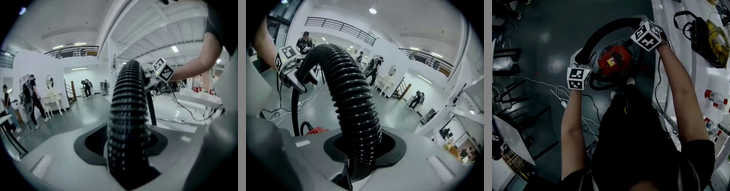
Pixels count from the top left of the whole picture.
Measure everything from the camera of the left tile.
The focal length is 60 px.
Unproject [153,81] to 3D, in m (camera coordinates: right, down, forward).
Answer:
(0.148, -0.062, 0.230)

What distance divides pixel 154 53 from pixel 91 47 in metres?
4.47

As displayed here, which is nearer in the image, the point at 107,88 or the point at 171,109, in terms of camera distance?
the point at 171,109

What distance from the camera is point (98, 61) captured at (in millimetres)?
3604

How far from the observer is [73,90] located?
295.3 cm

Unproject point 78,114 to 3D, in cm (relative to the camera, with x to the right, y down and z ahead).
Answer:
(-142.9, 64.3, 156.9)

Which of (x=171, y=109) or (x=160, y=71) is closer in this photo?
(x=160, y=71)

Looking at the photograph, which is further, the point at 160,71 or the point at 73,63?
the point at 73,63

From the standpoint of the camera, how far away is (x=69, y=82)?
3.49 meters

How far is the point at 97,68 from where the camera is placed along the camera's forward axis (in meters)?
4.46

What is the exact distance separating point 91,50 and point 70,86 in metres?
2.90

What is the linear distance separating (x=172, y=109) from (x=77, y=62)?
17.545 ft

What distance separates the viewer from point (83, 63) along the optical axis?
340.9cm

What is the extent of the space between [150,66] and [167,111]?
35.55 inches

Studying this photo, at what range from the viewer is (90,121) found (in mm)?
1230

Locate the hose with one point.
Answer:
[126, 111]

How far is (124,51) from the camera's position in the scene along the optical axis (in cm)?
109.7

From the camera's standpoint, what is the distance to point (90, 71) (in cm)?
422.7
